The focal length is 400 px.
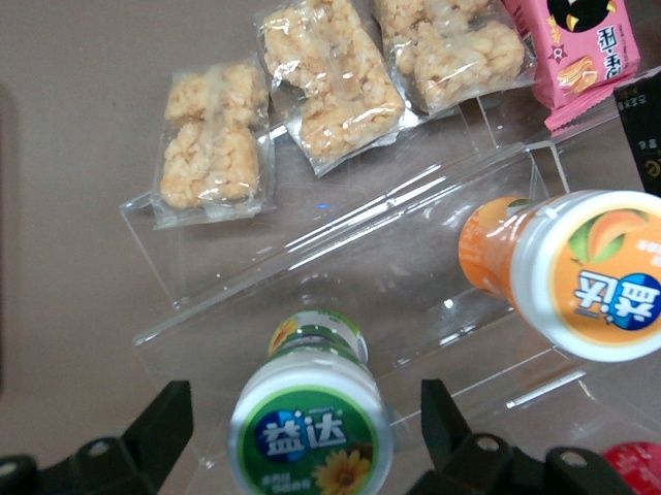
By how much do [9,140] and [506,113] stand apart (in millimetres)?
359

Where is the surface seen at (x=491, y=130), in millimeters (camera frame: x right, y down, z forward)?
(111, -84, 281)

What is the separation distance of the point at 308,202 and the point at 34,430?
0.912 feet

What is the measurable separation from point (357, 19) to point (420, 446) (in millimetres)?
302

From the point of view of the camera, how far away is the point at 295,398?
0.125 m

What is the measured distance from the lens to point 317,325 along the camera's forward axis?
188 mm

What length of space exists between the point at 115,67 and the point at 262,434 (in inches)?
10.98

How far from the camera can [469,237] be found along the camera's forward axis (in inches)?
7.45

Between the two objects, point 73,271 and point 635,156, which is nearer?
point 635,156

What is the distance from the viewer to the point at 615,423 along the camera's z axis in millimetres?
172

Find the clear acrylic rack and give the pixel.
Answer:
(391, 278)

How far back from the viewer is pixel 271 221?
0.290m

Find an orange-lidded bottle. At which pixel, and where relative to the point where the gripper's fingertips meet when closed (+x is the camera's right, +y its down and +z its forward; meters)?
(572, 272), offset (0.083, -0.046, -0.034)

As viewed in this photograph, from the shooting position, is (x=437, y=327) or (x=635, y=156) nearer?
(x=635, y=156)

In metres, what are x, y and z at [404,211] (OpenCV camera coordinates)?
(0.050, -0.026, 0.288)

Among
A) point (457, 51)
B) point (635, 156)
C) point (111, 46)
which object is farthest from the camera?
point (111, 46)

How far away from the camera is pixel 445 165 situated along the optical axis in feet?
0.932

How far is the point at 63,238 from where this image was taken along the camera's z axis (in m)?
0.294

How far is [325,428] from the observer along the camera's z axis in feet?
0.415

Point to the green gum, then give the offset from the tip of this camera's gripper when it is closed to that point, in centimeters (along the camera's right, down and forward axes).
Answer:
(311, 428), offset (0.2, 0.4, -2.9)
